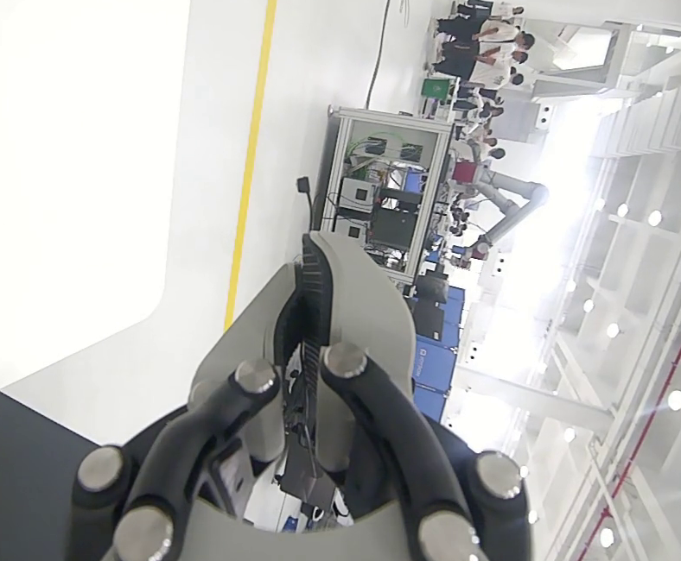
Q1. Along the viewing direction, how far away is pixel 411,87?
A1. I'd say 20.4 ft.

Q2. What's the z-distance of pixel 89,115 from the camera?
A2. It's about 1.5 ft away.

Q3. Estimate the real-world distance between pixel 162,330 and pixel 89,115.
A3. Straight line: 5.4 ft.

